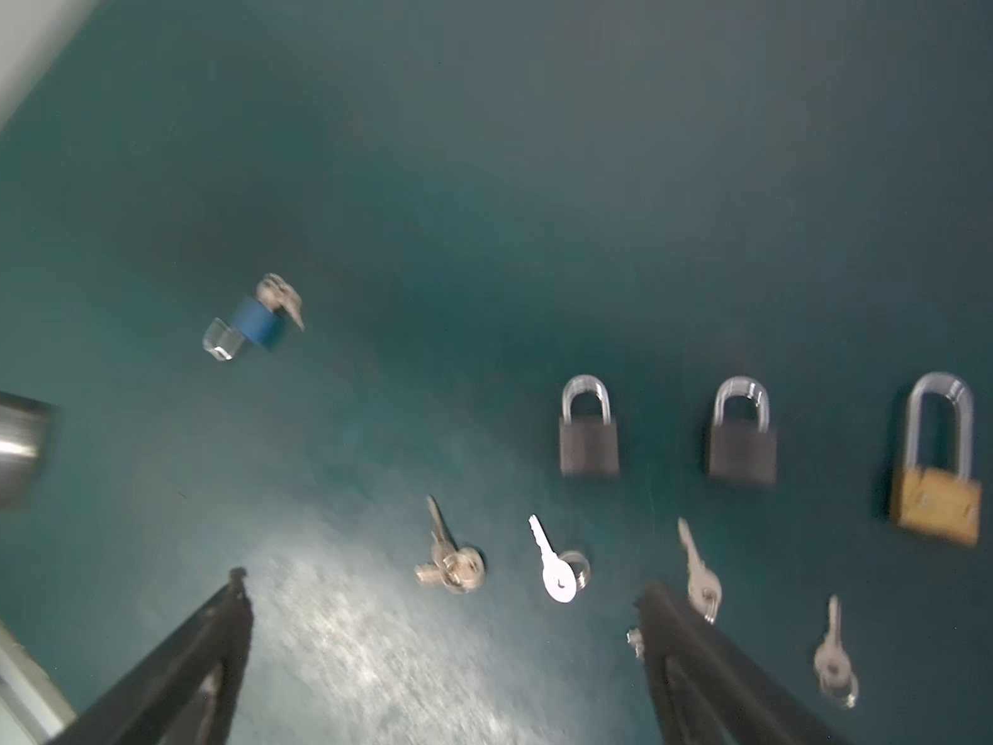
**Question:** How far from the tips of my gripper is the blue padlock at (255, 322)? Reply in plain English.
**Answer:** About 26.2 centimeters from the blue padlock at (255, 322).

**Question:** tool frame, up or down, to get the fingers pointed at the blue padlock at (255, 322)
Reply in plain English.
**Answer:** Move down.

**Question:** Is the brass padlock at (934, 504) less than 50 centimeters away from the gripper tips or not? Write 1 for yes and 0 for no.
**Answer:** 1

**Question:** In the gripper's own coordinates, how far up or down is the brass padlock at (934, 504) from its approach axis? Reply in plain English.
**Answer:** Shift 5.8 centimeters down.

